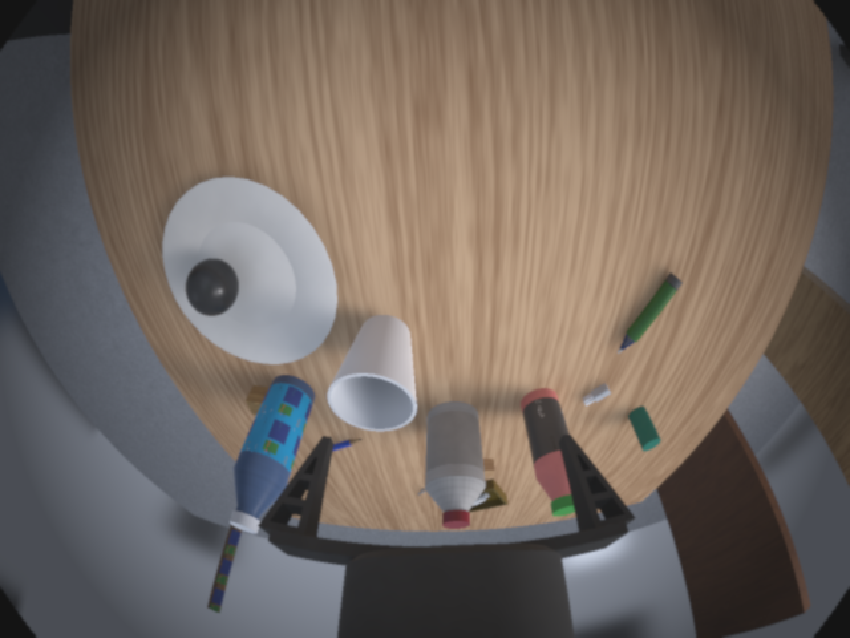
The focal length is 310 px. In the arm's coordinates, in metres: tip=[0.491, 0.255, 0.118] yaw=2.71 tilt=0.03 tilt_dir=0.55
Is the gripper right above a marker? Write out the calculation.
Marker: at (651, 311)
Spot straight below the gripper: (443, 271)
Gap right in the image ≈ 0.229 m
Gap up in the image ≈ -0.029 m
Image right, in the arm's axes = (cos(yaw), sin(yaw)) = (cos(2.71), sin(2.71)) = (-0.908, 0.418)
Image up, in the arm's axes = (-sin(yaw), cos(yaw)) = (-0.418, -0.908)
Move = gap right × image right + gap up × image up = 0.229 × (-0.908, 0.418) + (-0.029) × (-0.418, -0.908) = (-0.196, 0.122) m
Goal = tip + move = (0.491, 0.255) + (-0.196, 0.122) = (0.295, 0.377) m
Distance to move = √((-0.196)² + 0.122²) = 0.231 m
Lined up (within 0.02 m)? 0.231 ≥ 0.02, so no
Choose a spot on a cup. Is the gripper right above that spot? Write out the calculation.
Cup: at (375, 395)
Spot straight below the gripper: (443, 271)
Gap right in the image ≈ -0.063 m
Gap up in the image ≈ -0.104 m
Image right, in the arm's axes = (cos(yaw), sin(yaw)) = (cos(2.71), sin(2.71)) = (-0.908, 0.418)
Image up, in the arm's axes = (-sin(yaw), cos(yaw)) = (-0.418, -0.908)
Move = gap right × image right + gap up × image up = -0.063 × (-0.908, 0.418) + (-0.104) × (-0.418, -0.908) = (0.101, 0.068) m
Goal = tip + move = (0.491, 0.255) + (0.101, 0.068) = (0.592, 0.323) m
Distance to move = √(0.101² + 0.068²) = 0.122 m
Lined up (within 0.02 m)? 0.122 ≥ 0.02, so no
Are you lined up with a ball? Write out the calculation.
Ball: at (211, 287)
Spot straight below the gripper: (443, 271)
Gap right in the image ≈ -0.205 m
Gap up in the image ≈ 0.015 m (measured parallel to the ground, though from here the point appears below the landing spot)
Image right, in the arm's axes = (cos(yaw), sin(yaw)) = (cos(2.71), sin(2.71)) = (-0.908, 0.418)
Image up, in the arm's axes = (-sin(yaw), cos(yaw)) = (-0.418, -0.908)
Move = gap right × image right + gap up × image up = -0.205 × (-0.908, 0.418) + 0.015 × (-0.418, -0.908) = (0.180, -0.099) m
Goal = tip + move = (0.491, 0.255) + (0.180, -0.099) = (0.671, 0.156) m
Distance to move = √(0.180² + (-0.099)²) = 0.205 m
Lined up (within 0.02 m)? 0.205 ≥ 0.02, so no
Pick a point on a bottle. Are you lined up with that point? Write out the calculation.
Bottle: at (454, 461)
Spot straight below the gripper: (443, 271)
Gap right in the image ≈ 0.018 m
Gap up in the image ≈ -0.178 m
Image right, in the arm's axes = (cos(yaw), sin(yaw)) = (cos(2.71), sin(2.71)) = (-0.908, 0.418)
Image up, in the arm's axes = (-sin(yaw), cos(yaw)) = (-0.418, -0.908)
Move = gap right × image right + gap up × image up = 0.018 × (-0.908, 0.418) + (-0.178) × (-0.418, -0.908) = (0.058, 0.169) m
Goal = tip + move = (0.491, 0.255) + (0.058, 0.169) = (0.549, 0.424) m
Distance to move = √(0.058² + 0.169²) = 0.179 m
Lined up (within 0.02 m)? 0.179 ≥ 0.02, so no
